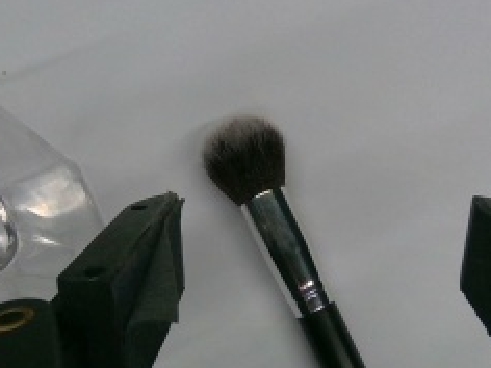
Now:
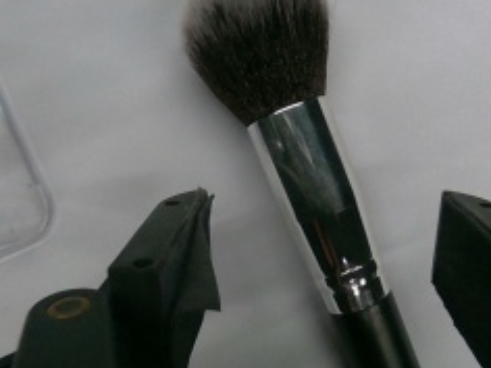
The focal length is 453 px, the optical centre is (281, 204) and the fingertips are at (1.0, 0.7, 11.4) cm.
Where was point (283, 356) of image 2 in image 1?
[259, 356]
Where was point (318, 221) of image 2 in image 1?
[286, 257]
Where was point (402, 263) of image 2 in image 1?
[344, 286]
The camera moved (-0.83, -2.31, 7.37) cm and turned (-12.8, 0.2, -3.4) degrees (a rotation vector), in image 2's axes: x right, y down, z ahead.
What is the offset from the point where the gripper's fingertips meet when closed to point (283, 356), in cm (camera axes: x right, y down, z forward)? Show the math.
Same point in image 1: (259, 356)
Lens distortion: small
With the camera's turn undone = (259, 356) rotated by (12.8, -0.2, 3.4) degrees = (253, 248)
Shift in y = 248 − 356 = -108 px
Pixels from centre = 248 − 204 = 44 px
Depth = (focal length × move down − pixels from centre × move ahead) / shift = (453 × (-2.31) − 44 × 7.37) / (-108) = (-1046.43 − 324.28) / (-108) = -1370.71 / (-108) = 12.7 cm
Right of the camera = (x − centre x) × depth / focal length = (283 − 281) × 12.7 / 453 = 0.1 cm
Down from the camera = (y − centre y) × depth / focal length = (356 − 204) × 12.7 / 453 = 4.3 cm
Offset = (right, down, depth) − fingertips = (0.1, 4.3, 12.7) − (1.0, 0.7, 11.4) = (-0.9, 3.6, 1.3) cm
Between the fingers? no
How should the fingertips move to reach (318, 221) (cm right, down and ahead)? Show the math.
Same point in image 1: (286, 257)
Lens distortion: small
With the camera's turn undone = (286, 257) rotated by (12.8, -0.2, 3.4) degrees = (284, 156)
Shift in y = 156 − 221 = -65 px
Pixels from centre = 156 − 204 = -48 px
Depth = (focal length × move down − pixels from centre × move ahead) / shift = (453 × (-2.31) − (-48) × 7.37) / (-65) = (-1046.43 − (-353.76)) / (-65) = -692.67 / (-65) = 10.7 cm
Right of the camera = (x − centre x) × depth / focal length = (318 − 281) × 10.7 / 453 = 0.9 cm
Down from the camera = (y − centre y) × depth / focal length = (221 − 204) × 10.7 / 453 = 0.4 cm
Offset = (right, down, depth) − fingertips = (0.9, 0.4, 10.7) − (1.0, 0.7, 11.4) = (-0.1, -0.3, -0.7) cm
Between the fingers? yes
